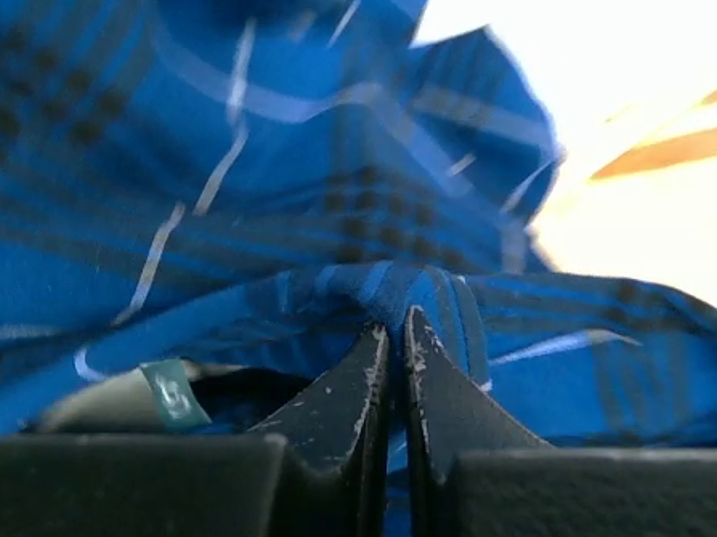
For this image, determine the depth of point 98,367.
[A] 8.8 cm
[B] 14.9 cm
[B] 14.9 cm
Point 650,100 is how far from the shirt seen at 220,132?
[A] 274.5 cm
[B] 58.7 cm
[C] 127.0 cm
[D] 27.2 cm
[D] 27.2 cm
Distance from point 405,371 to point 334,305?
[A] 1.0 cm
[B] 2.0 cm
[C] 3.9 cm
[C] 3.9 cm
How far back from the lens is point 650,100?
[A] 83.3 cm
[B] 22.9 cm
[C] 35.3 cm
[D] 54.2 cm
[C] 35.3 cm
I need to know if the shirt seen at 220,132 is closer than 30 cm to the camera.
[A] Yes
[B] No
[A] Yes
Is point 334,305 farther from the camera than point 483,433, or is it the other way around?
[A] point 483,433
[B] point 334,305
[B] point 334,305
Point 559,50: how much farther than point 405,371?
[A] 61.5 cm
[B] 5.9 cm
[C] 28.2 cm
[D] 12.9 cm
[C] 28.2 cm
